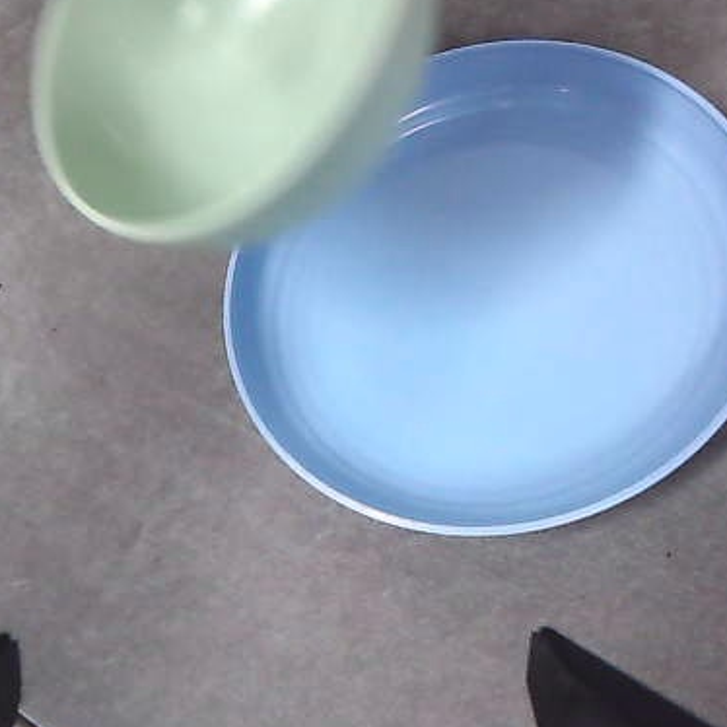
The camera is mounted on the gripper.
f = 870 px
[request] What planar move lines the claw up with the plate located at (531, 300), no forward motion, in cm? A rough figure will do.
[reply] right by 10 centimetres, up by 0 centimetres
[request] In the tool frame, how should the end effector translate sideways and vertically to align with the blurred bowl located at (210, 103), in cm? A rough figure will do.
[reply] left by 3 centimetres, up by 7 centimetres
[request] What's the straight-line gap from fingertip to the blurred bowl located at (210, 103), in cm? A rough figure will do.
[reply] 28 centimetres
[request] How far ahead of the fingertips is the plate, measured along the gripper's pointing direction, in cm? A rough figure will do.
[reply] 23 centimetres
